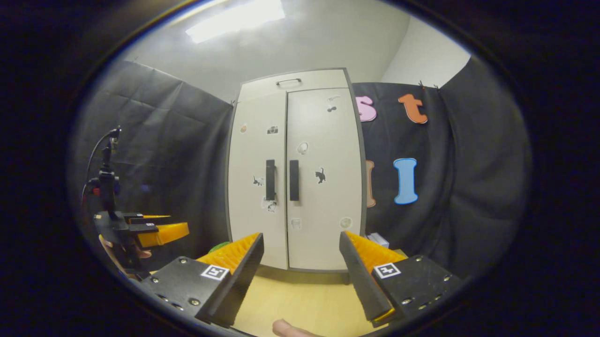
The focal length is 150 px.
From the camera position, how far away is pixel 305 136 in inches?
21.15

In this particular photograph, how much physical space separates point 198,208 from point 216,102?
1.13 m

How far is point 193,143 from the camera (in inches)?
40.03

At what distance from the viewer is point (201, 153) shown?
1051 millimetres

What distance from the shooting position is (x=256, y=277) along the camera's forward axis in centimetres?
53.5

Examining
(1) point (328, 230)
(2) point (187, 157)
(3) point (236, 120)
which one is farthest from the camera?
(2) point (187, 157)

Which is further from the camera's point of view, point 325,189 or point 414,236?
point 414,236

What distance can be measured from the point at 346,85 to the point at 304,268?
34.65 inches

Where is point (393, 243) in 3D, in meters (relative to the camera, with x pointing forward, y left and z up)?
(0.781, -0.629, -0.554)

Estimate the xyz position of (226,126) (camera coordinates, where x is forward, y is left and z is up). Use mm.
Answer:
(1280, 731, 503)

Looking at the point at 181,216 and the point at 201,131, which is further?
the point at 201,131

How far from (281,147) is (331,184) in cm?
22.9

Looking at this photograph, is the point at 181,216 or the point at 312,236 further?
the point at 181,216

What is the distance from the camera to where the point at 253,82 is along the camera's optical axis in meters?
0.62

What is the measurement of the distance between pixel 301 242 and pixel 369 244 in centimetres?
45.8

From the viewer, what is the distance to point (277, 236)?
51.4cm

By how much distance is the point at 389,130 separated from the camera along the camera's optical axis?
82.5 centimetres

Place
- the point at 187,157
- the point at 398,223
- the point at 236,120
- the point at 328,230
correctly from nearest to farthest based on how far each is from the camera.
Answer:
the point at 328,230 → the point at 236,120 → the point at 398,223 → the point at 187,157

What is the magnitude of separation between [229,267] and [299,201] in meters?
0.45

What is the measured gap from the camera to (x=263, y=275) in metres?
0.56

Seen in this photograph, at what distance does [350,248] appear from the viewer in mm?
108

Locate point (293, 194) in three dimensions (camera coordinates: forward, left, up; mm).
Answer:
(498, 25, -88)

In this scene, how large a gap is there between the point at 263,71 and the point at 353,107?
6.010 ft
